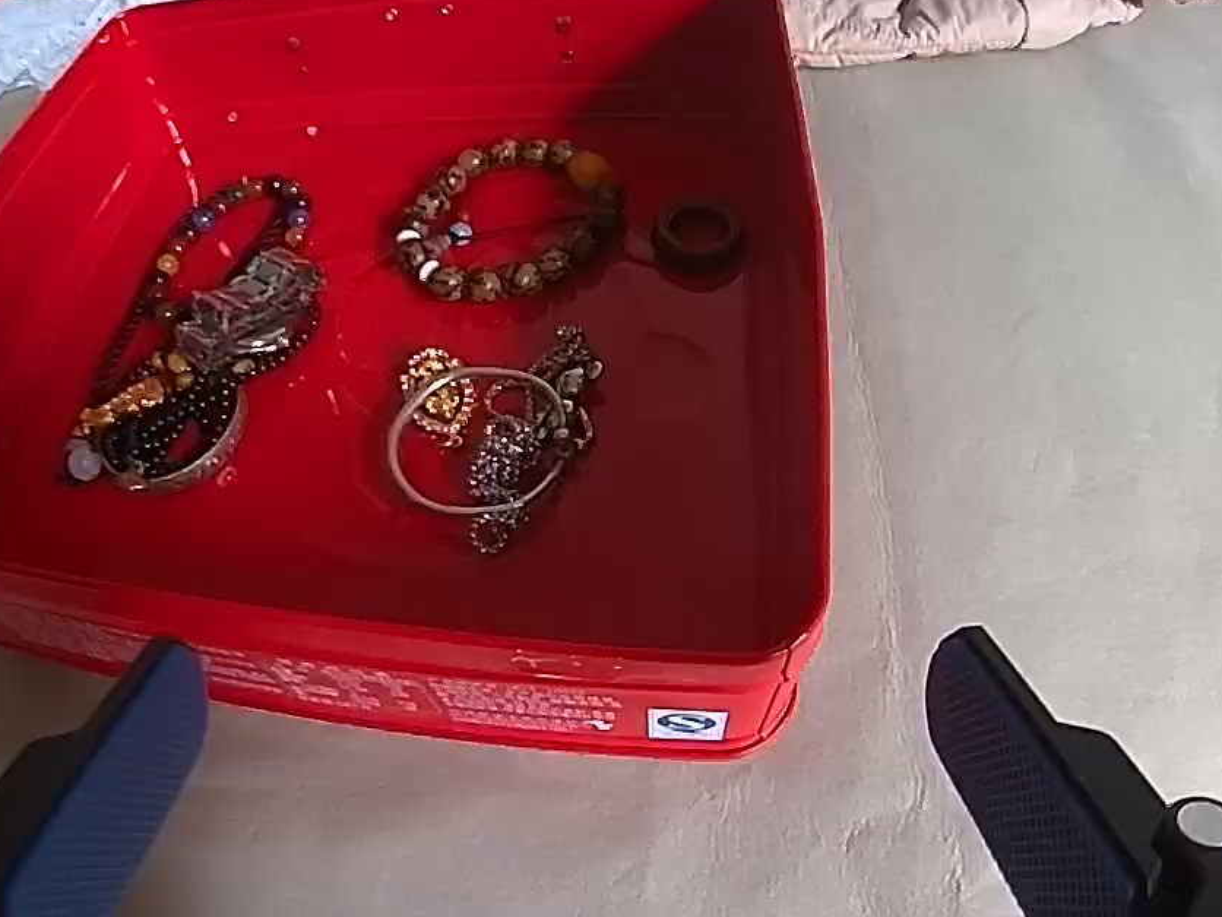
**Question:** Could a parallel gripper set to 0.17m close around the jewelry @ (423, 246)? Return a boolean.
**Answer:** True

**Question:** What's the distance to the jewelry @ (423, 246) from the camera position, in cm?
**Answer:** 27.7cm

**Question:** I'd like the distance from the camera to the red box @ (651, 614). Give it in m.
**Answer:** 0.207m

